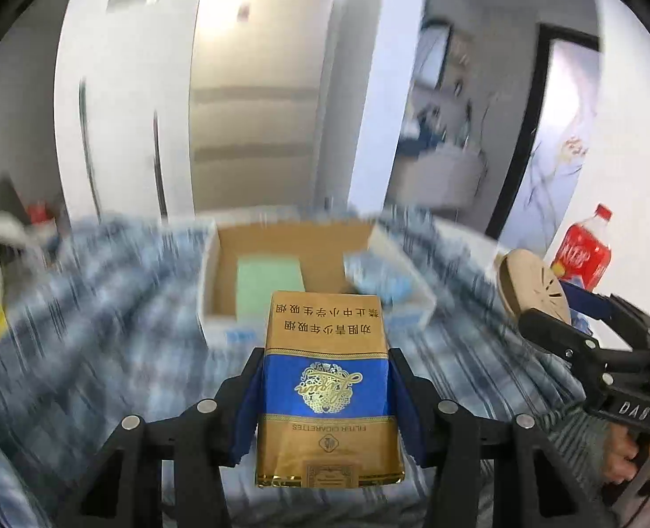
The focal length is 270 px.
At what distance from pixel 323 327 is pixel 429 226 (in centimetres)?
44.6

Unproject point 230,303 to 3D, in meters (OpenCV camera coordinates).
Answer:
(-0.106, 0.043, 0.290)

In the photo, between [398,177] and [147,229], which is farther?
[398,177]

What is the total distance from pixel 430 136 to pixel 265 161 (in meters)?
0.91

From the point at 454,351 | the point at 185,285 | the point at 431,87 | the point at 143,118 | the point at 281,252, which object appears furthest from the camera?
the point at 431,87

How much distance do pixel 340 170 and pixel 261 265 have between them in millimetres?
1294

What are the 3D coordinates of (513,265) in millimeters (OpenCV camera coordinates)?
(127, -1, 152)

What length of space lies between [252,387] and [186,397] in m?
0.16

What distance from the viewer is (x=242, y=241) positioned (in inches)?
14.85

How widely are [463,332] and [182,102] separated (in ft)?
5.27

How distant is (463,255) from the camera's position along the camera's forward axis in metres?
0.41

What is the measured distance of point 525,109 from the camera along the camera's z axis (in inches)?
52.13

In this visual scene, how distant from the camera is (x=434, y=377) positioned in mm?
242

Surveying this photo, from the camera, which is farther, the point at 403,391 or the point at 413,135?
the point at 413,135

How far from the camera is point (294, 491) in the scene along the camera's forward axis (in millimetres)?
141

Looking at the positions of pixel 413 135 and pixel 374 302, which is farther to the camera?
pixel 413 135

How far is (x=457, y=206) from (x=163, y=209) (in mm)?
1855

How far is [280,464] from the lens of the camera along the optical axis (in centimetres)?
7.3

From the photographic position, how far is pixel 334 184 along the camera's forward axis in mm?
1565

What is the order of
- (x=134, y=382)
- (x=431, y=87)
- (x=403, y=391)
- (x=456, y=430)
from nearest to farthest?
(x=456, y=430) < (x=403, y=391) < (x=134, y=382) < (x=431, y=87)

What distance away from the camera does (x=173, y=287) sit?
0.980 feet

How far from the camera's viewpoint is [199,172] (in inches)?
39.10

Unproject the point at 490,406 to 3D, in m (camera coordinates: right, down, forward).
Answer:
(0.169, 0.142, 0.211)
